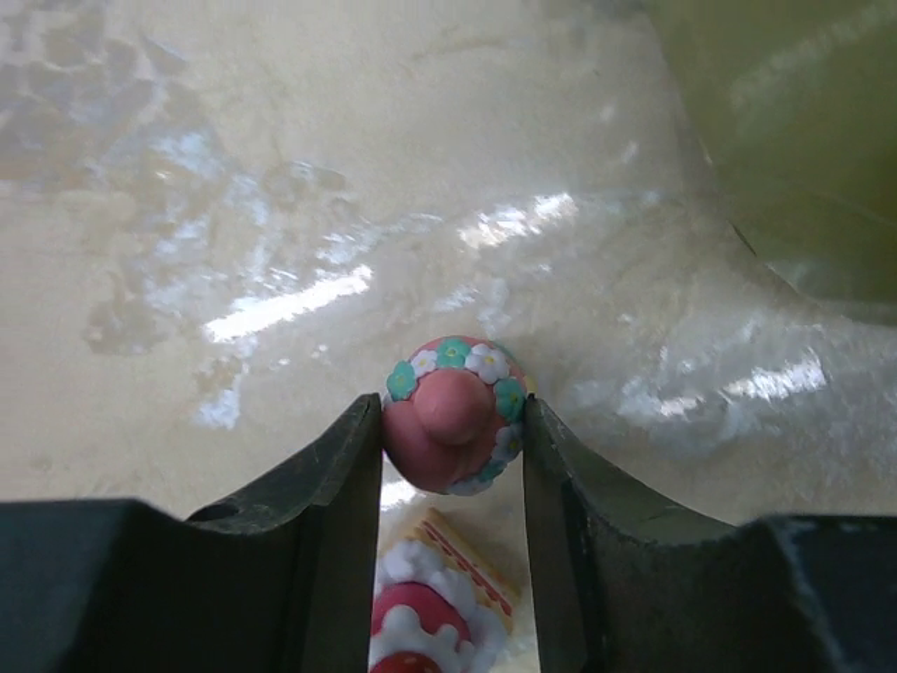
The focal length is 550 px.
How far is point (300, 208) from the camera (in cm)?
20.5
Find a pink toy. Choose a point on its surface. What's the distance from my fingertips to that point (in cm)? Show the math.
Where the fingertips would meet: pixel (454, 411), depth: about 14.9 cm
Pink toy: pixel (453, 414), depth: about 13.1 cm
Ahead = object depth - fingertip depth = 13.1 - 14.9 = -1.8 cm
Right of the fingertips: about 0.0 cm
Down from the fingertips: about -0.1 cm
Total distance = sqrt(ahead^2 + right^2 + down^2) = sqrt((-1.8)^2 + 0.0^2 + (-0.1)^2) = 1.8 cm
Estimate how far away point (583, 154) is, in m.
0.19
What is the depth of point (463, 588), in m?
0.18
